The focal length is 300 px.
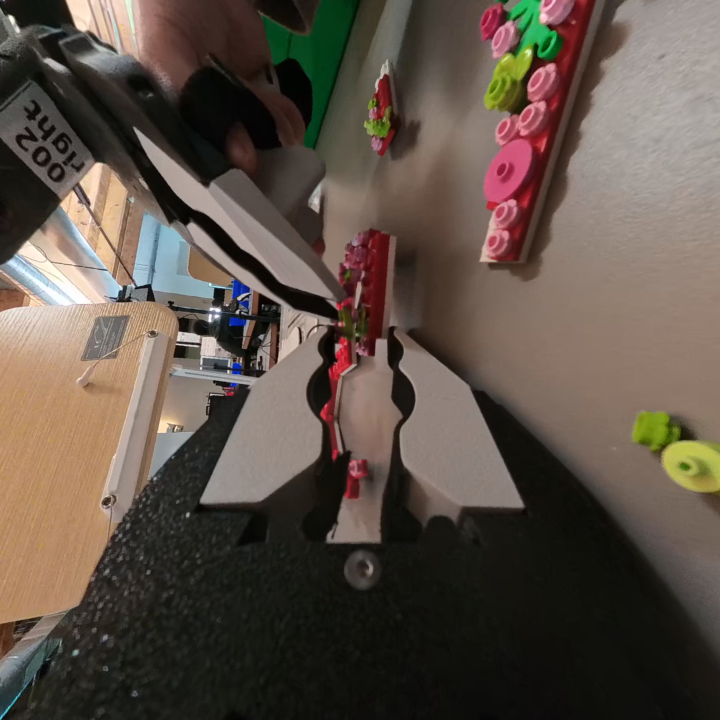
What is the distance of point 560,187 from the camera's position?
83mm

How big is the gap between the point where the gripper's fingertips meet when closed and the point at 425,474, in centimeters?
9.4

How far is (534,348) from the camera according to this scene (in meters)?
0.086

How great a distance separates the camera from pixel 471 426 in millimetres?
82

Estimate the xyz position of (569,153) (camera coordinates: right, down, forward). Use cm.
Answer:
(5.6, -5.5, 8.1)

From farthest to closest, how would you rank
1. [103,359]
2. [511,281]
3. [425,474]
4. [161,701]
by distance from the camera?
[103,359]
[511,281]
[425,474]
[161,701]

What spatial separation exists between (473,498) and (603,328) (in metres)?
0.050

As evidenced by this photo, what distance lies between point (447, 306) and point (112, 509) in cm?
33.6

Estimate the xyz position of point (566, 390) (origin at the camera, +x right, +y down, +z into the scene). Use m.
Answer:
(0.053, 0.008, 0.077)

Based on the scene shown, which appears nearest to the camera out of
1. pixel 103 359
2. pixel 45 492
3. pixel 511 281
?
pixel 511 281

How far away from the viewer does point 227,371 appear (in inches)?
132.85

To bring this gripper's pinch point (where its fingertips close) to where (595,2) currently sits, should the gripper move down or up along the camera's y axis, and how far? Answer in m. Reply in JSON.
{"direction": "up", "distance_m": 0.074}

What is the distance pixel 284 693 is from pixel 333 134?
38.5cm

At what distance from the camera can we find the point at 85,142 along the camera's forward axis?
0.523ft

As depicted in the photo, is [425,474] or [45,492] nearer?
[425,474]

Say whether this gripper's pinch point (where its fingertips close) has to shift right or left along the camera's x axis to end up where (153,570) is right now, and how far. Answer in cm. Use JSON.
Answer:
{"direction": "left", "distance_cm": 3.6}

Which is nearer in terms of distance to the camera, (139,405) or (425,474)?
(425,474)

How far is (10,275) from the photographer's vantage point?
2709 mm

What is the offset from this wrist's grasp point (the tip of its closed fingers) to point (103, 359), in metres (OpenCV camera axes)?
(-0.315, 0.014, 0.218)

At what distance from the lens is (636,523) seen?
62 mm

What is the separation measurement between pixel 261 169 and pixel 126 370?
13.56 inches

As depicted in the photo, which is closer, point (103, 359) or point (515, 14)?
point (515, 14)

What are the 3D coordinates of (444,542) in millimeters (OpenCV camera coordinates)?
(16, 34, 56)

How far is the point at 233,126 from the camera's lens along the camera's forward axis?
0.402 feet

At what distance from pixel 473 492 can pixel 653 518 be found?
0.034 m

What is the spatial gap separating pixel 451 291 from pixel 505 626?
0.102 meters

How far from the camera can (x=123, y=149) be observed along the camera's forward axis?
0.132 meters
